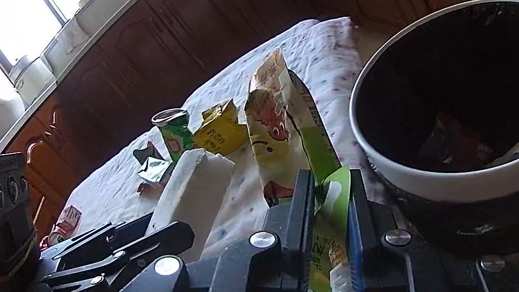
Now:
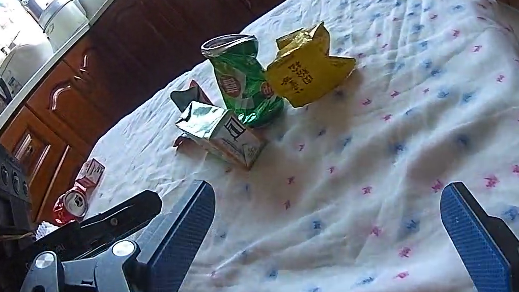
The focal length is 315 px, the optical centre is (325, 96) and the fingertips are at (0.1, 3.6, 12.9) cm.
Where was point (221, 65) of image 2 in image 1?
[166, 132]
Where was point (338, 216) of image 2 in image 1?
[234, 226]
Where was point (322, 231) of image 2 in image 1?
[226, 235]
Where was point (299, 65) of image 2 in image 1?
[215, 131]
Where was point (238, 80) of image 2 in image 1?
[178, 142]
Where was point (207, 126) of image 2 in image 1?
[158, 174]
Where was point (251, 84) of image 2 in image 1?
[186, 144]
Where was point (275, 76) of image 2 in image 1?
[200, 139]
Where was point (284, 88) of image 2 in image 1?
[207, 147]
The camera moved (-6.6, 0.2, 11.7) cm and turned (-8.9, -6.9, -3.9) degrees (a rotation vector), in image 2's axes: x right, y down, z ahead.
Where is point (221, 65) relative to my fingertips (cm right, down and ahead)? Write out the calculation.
Same point in image 1: (166, 132)
Lens distortion: too large to triangulate
Depth ~ 27.1 cm
Right of the camera ~ -9.3 cm
Down from the camera ~ -2.7 cm
From the fingertips = (right, down, depth) - fingertips = (-9.3, -2.7, 27.1) - (0.1, 3.6, 12.9) = (-9.4, -6.3, 14.2) cm
Would closing now pinch that exact spot? no
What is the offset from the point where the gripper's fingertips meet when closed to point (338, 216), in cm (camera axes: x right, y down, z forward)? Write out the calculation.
Same point in image 1: (234, 226)
Lens distortion: too large to triangulate
Depth ~ 17.7 cm
Right of the camera ~ 0.7 cm
Down from the camera ~ 7.1 cm
From the fingertips = (right, down, depth) - fingertips = (0.7, 7.1, 17.7) - (0.1, 3.6, 12.9) = (0.6, 3.5, 4.8) cm
Would closing now pinch that exact spot? no
